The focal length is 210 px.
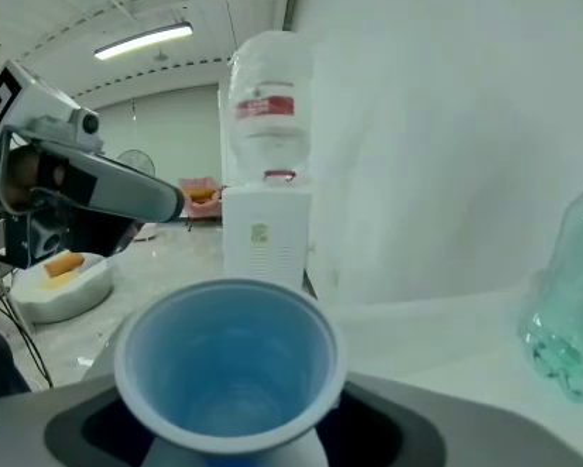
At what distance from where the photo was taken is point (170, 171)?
3.665 metres

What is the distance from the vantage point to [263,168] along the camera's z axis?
0.681 m

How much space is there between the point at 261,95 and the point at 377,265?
2.215ft

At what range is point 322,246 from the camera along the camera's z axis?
144.2 cm

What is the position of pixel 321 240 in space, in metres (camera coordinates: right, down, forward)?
(0.199, 0.046, 1.466)

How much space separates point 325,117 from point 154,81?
3889 millimetres

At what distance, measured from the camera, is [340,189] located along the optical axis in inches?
44.86

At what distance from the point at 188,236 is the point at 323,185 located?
95.00 inches

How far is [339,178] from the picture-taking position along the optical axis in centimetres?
116.1

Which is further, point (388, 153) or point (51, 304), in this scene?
point (51, 304)

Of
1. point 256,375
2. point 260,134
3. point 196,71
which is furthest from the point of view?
point 196,71

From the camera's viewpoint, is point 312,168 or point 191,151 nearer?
point 312,168

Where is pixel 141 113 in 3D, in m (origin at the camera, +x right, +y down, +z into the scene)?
(-2.716, -2.484, 3.269)

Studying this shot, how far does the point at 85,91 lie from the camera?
2.709 m

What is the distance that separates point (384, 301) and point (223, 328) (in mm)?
724

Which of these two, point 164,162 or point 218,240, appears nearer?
point 218,240

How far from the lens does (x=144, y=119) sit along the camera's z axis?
3309mm

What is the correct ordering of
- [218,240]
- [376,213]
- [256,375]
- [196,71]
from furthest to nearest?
[196,71] → [218,240] → [376,213] → [256,375]

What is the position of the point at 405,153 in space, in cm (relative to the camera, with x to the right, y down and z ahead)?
(34.2, -23.8, 62.0)

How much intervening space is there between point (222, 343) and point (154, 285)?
191.9cm

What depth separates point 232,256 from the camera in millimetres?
683

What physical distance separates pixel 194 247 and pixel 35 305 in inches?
74.64

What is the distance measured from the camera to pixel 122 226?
13.1 centimetres
